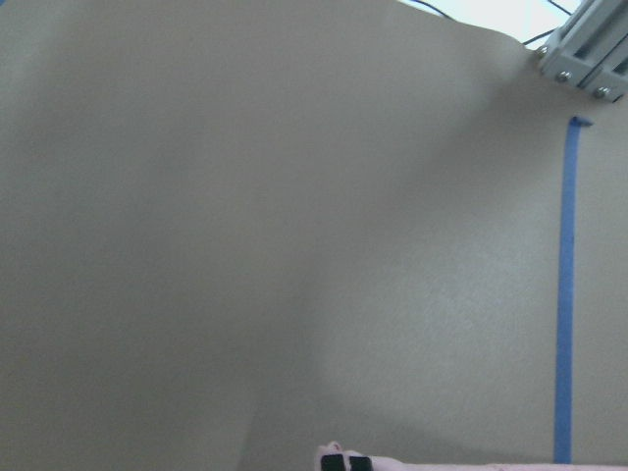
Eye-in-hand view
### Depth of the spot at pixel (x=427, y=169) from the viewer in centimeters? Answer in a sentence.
The distance from the camera to the spot at pixel (x=427, y=169) is 29.6 cm.

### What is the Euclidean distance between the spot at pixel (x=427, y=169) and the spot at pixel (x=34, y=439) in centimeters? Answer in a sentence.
The estimated distance from the spot at pixel (x=34, y=439) to the spot at pixel (x=427, y=169) is 25.3 cm.

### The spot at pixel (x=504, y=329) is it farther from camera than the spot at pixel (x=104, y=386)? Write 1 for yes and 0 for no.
1

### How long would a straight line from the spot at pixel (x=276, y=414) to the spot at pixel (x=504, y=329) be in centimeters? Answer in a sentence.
distance from the spot at pixel (x=276, y=414) to the spot at pixel (x=504, y=329) is roughly 13.5 cm

